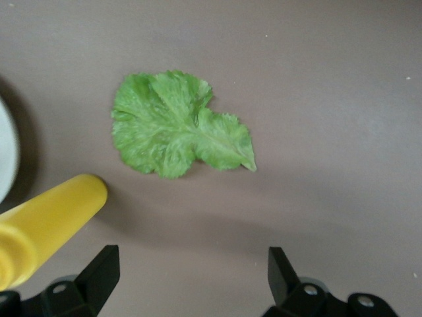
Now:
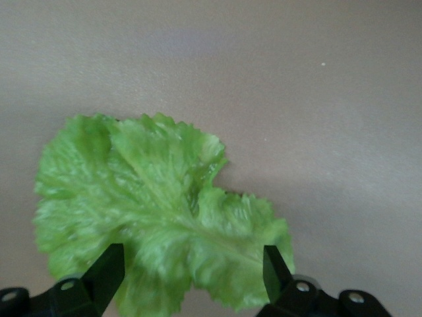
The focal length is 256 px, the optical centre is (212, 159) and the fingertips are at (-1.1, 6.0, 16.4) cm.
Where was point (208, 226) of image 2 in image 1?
[204, 131]
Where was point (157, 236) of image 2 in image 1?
[177, 137]
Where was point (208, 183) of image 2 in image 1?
[202, 107]
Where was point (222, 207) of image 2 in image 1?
[211, 121]
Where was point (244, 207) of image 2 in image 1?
[223, 120]
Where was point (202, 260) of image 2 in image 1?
[201, 148]
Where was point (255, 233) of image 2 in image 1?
[230, 134]
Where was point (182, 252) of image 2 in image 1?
[191, 144]
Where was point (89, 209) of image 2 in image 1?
[140, 124]
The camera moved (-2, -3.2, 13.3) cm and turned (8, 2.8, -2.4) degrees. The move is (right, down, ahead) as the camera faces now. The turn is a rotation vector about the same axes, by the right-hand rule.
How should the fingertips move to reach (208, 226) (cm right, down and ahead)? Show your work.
Match in image 1: (204, 131)
Lens distortion: small
Corrected for the turn = (204, 131) rotated by (-8, -2.8, 2.4) degrees = (192, 166)
Shift in y = 166 - 226 = -60 px
Pixels from centre = 166 - 159 = 7 px
Depth = (focal length · move down - pixels from centre · move ahead) / shift = (256 · (-3.2) - 7 · 13.3) / (-60) = (-819.2 - 93.1) / (-60) = -912.3 / (-60) = 15.2 cm
Right of the camera = (x - centre x) · depth / focal length = (208 - 212) · 15.2 / 256 = -0.2 cm
Down from the camera = (y - centre y) · depth / focal length = (226 - 159) · 15.2 / 256 = 4.0 cm
From the fingertips = (right, down, depth) - fingertips = (-0.2, 4.0, 15.2) - (-1.1, 6.0, 16.4) = (0.9, -2.0, -1.2) cm
Between the fingers? no
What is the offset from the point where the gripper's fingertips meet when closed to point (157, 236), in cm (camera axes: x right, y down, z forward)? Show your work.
Match in image 1: (177, 137)
Lens distortion: small
Corrected for the turn = (177, 137) rotated by (-8, -2.8, 2.4) degrees = (164, 171)
Shift in y = 171 - 236 = -65 px
Pixels from centre = 171 - 159 = 12 px
Depth = (focal length · move down - pixels from centre · move ahead) / shift = (256 · (-3.2) - 12 · 13.3) / (-65) = (-819.2 - 159.6) / (-65) = -978.8 / (-65) = 15.1 cm
Right of the camera = (x - centre x) · depth / focal length = (157 - 212) · 15.1 / 256 = -3.2 cm
Down from the camera = (y - centre y) · depth / focal length = (236 - 159) · 15.1 / 256 = 4.5 cm
From the fingertips = (right, down, depth) - fingertips = (-3.2, 4.5, 15.1) - (-1.1, 6.0, 16.4) = (-2.1, -1.5, -1.3) cm
Between the fingers? maybe
